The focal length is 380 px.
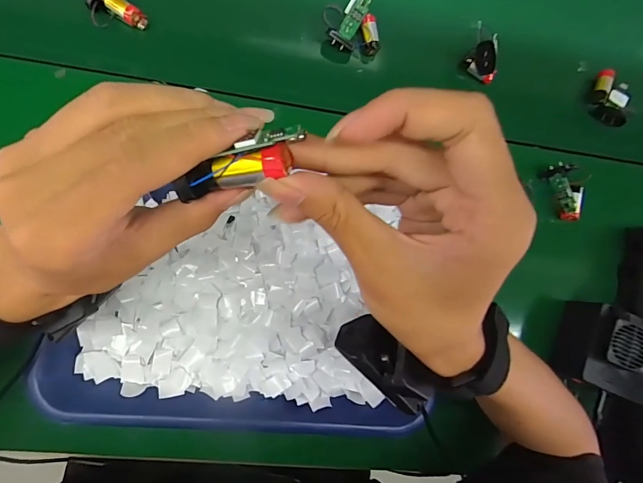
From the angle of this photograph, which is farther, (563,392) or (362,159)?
(563,392)

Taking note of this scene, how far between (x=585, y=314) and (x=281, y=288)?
11.90 inches

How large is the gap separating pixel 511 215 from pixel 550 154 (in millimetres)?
358

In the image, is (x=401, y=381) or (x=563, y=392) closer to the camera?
(x=401, y=381)

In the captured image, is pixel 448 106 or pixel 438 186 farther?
pixel 438 186

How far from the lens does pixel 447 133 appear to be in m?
0.127

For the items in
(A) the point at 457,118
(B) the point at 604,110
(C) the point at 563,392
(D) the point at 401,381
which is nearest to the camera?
(A) the point at 457,118

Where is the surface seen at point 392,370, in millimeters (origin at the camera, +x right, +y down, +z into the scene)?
(40, 74, 216)

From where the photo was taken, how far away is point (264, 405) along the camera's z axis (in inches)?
12.84

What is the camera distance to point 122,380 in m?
0.311

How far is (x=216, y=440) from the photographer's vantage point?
1.121 feet

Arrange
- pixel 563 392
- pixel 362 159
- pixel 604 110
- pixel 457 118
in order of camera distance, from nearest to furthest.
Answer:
1. pixel 457 118
2. pixel 362 159
3. pixel 563 392
4. pixel 604 110

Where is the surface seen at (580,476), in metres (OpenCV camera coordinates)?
(0.188, 0.171, 0.282)

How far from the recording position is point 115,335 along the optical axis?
0.317m

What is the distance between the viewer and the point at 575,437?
287mm

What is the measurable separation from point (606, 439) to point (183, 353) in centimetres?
44.0

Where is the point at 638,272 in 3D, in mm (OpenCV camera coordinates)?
(338, 33, 418)

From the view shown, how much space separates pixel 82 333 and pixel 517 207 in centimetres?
33.6

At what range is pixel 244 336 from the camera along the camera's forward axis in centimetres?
33.2

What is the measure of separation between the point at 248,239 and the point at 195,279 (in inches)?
2.32

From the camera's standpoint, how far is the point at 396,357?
218mm

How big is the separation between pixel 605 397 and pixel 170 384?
0.406 m

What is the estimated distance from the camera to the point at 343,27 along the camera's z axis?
1.233 feet
